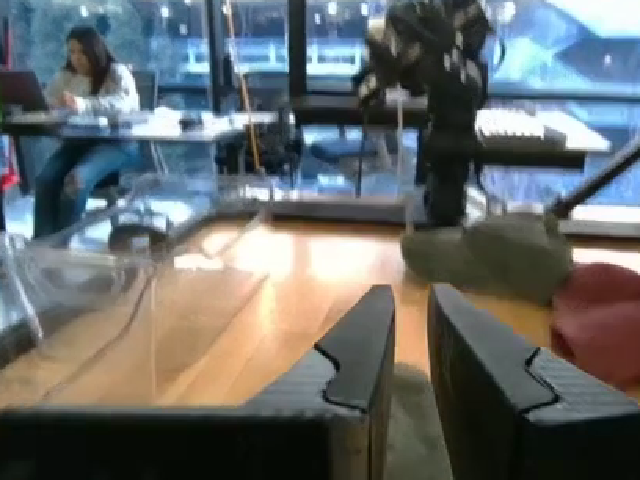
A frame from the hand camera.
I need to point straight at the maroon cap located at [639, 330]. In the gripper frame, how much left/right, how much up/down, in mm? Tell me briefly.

The gripper should go 206 millimetres right and 164 millimetres down.

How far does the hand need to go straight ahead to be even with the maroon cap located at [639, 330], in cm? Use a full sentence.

The gripper's remaining advance to be level with the maroon cap located at [639, 330] is 25.2 centimetres.

